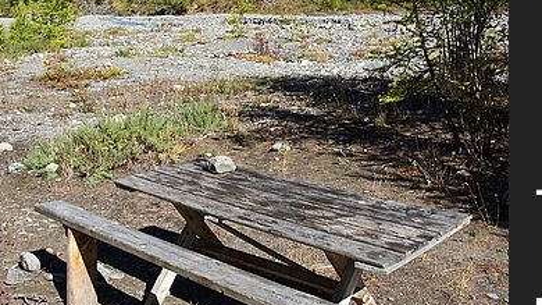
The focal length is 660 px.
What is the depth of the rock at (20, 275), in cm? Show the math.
Opposite edges: (8, 268), (34, 279)
Real span: about 23.5 cm
Span in pixels = sqrt((34 - 8)^2 + (279 - 268)^2) = 28 px
Distance from the camera = focal length * real span / span in pixels = 660 * 23.5 / 28 = 553.9 cm
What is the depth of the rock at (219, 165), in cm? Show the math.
Opposite edges: (204, 165), (236, 165)
Real span: about 27.3 cm
Span in pixels = 236 - 204 = 32 px
Distance from the camera = focal length * real span / span in pixels = 660 * 27.3 / 32 = 563.1 cm
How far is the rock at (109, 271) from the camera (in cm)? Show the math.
Opposite edges: (97, 262), (124, 277)
Real span: about 26.6 cm
Span in pixels = sqrt((124 - 97)^2 + (277 - 262)^2) = 31 px
Distance from the camera = focal length * real span / span in pixels = 660 * 26.6 / 31 = 566.3 cm
